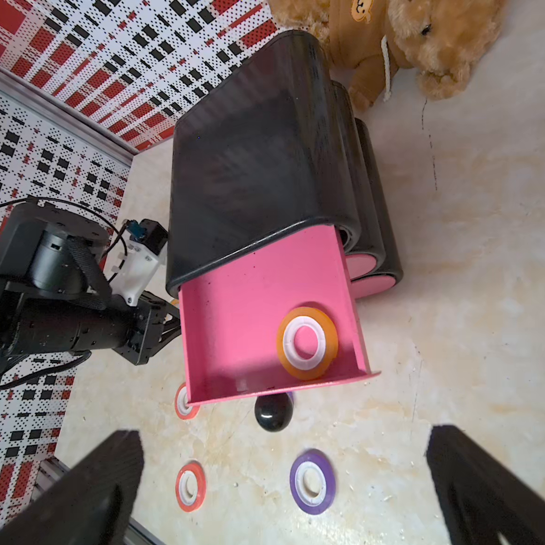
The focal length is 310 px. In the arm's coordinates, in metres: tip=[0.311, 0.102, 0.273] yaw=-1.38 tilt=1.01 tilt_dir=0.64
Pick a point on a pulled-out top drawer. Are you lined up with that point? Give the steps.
Pulled-out top drawer: pixel (232, 314)
Where the gripper would land if lowered straight down: (439, 432)
Error right in the image: about -0.149 m
Error up in the image: about 0.097 m
Image right, in the arm's axes = (cos(yaw), sin(yaw)) = (cos(-1.38), sin(-1.38)) = (0.190, -0.982)
Image up, in the arm's axes = (-sin(yaw), cos(yaw)) = (0.982, 0.190)
Move = error right * image right + error up * image up = -0.149 * (0.190, -0.982) + 0.097 * (0.982, 0.190) = (0.067, 0.165) m
Goal = tip + move = (0.311, 0.102) + (0.067, 0.165) = (0.378, 0.267) m
Length of the move = sqrt(0.067^2 + 0.165^2) = 0.178 m
Lined up (within 0.02 m)? 0.178 >= 0.02, so no
